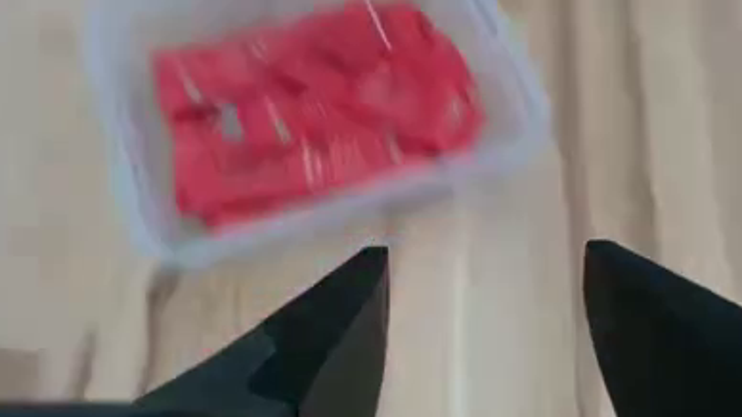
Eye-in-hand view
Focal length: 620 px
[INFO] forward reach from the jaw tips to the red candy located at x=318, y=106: 0.279 m
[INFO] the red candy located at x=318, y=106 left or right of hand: Left
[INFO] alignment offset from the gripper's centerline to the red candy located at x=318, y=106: Left by 0.083 m; down by 0.040 m
